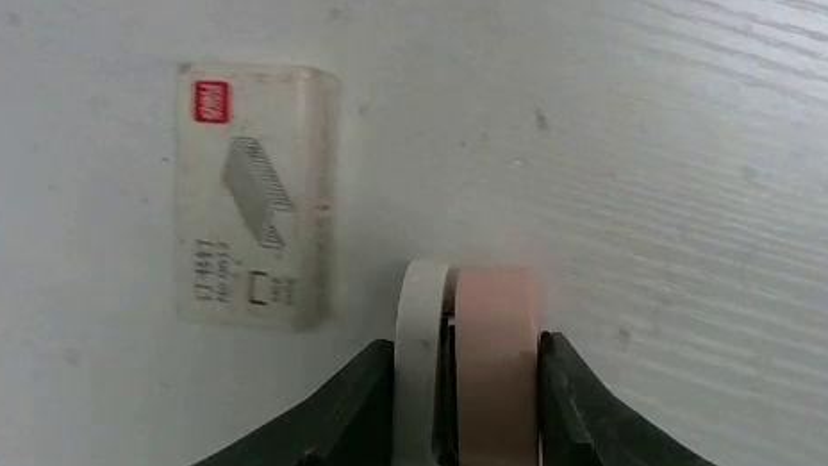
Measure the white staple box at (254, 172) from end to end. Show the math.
True size ≈ 5.3 cm
Opposite edges: (247, 325), (259, 65)
Size in pixels = √((259 − 247)² + (325 − 65)²) = 260 px
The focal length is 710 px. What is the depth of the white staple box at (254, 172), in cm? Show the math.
Distance from the camera = focal length × true size / size in pixels = 710 × 5.3 / 260 = 14.5 cm
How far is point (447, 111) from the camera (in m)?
0.15
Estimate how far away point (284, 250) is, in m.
0.14
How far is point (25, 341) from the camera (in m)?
0.17
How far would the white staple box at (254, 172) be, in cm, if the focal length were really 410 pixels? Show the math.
Distance from the camera = focal length × true size / size in pixels = 410 × 5.3 / 260 = 8.4 cm
